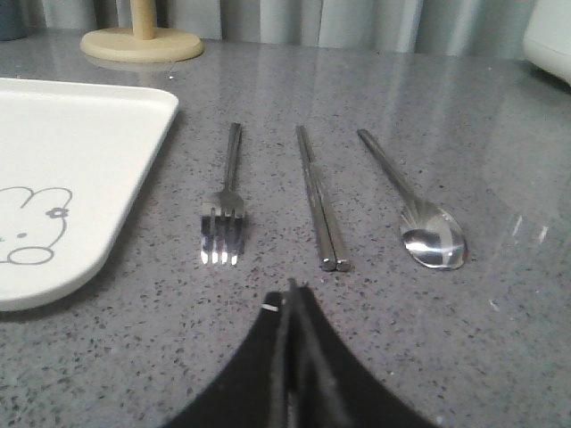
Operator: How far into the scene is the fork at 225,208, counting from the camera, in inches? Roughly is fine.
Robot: About 10 inches
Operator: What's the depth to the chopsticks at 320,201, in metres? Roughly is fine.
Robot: About 0.27 metres
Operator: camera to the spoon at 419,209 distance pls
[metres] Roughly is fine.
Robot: About 0.28 metres
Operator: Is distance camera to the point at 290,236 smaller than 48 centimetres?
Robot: Yes
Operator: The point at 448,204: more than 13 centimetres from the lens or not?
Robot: Yes
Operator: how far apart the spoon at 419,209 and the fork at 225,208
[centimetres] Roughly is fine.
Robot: About 12 centimetres
